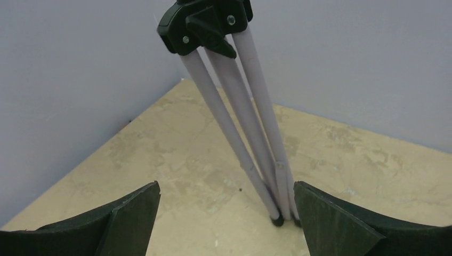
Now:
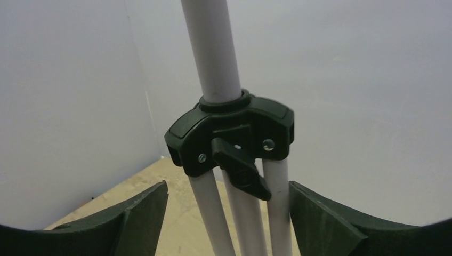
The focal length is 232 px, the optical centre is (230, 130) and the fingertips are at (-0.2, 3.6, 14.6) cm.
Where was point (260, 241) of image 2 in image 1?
[250, 110]
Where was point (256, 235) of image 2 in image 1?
[246, 105]
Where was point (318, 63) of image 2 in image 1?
out of view
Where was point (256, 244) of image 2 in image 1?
[250, 117]
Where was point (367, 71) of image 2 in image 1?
out of view
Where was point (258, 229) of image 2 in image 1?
[246, 96]
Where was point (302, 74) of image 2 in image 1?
out of view
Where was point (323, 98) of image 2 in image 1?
out of view
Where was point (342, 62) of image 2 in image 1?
out of view
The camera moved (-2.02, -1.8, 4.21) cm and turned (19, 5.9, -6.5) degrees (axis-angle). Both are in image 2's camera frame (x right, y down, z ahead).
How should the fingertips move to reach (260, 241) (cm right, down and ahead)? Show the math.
Same point in image 1: (250, 110)
Lens distortion: small
With the camera's turn undone = (250, 110) rotated by (-19, -5.9, 6.5) degrees = (224, 189)
Disparity in y = 189 - 241 = -52 px
Pixels from centre = 189 - 130 = 59 px
Depth = (focal length * move down - pixels from centre * move ahead) / disparity = (232 * (-1.8) - 59 * 4.21) / (-52) = (-417.6 - 248.39) / (-52) = -665.99 / (-52) = 12.8 cm
Right of the camera = (x - centre x) * depth / focal length = (260 - 230) * 12.8 / 232 = 1.7 cm
Down from the camera = (y - centre y) * depth / focal length = (241 - 130) * 12.8 / 232 = 6.1 cm
From the fingertips = (right, down, depth) - fingertips = (1.7, 6.1, 12.8) - (-0.2, 3.6, 14.6) = (1.9, 2.5, -1.8) cm
If I closed now, would that point be between the fingertips? maybe
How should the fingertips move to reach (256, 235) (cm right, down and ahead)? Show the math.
Same point in image 1: (246, 105)
Lens distortion: small
With the camera's turn undone = (246, 105) rotated by (-19, -5.9, 6.5) degrees = (220, 183)
Disparity in y = 183 - 235 = -52 px
Pixels from centre = 183 - 130 = 53 px
Depth = (focal length * move down - pixels from centre * move ahead) / disparity = (232 * (-1.8) - 53 * 4.21) / (-52) = (-417.6 - 223.13) / (-52) = -640.73 / (-52) = 12.3 cm
Right of the camera = (x - centre x) * depth / focal length = (256 - 230) * 12.3 / 232 = 1.4 cm
Down from the camera = (y - centre y) * depth / focal length = (235 - 130) * 12.3 / 232 = 5.6 cm
From the fingertips = (right, down, depth) - fingertips = (1.4, 5.6, 12.3) - (-0.2, 3.6, 14.6) = (1.6, 2.0, -2.3) cm
If I closed now, would that point be between the fingertips? maybe
